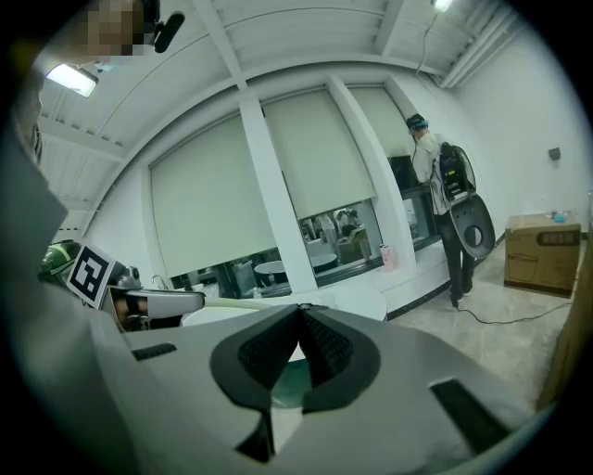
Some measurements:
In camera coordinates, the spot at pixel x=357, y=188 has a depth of 1.20 metres.
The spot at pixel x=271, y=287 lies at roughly 1.51 metres from the camera.
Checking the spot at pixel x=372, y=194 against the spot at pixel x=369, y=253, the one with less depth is the spot at pixel x=372, y=194.
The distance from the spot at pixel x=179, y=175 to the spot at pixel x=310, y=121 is 1.60 metres.
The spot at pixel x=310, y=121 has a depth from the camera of 1.20 metres.
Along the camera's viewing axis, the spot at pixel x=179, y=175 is 1.28 metres out.
